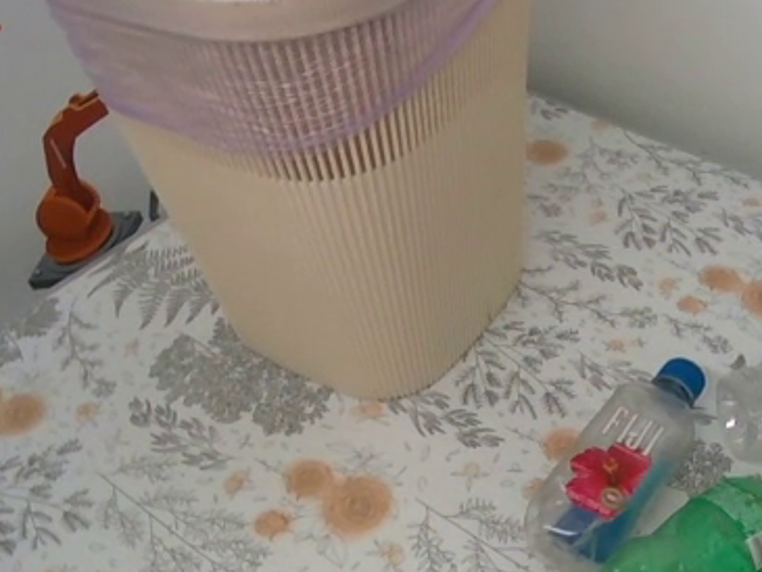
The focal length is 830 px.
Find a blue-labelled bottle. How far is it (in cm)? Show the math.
Location: (635, 443)
Endpoints: (581, 432), (659, 492)
Span in pixels = √((659 - 581)² + (492 - 432)²) = 98 px
Actual span ≈ 5.6 cm
Depth = focal length · actual span / span in pixels = 830 · 5.6 / 98 = 47.4 cm
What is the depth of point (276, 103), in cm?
38.4
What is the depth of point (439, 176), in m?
0.468
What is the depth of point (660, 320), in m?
0.615
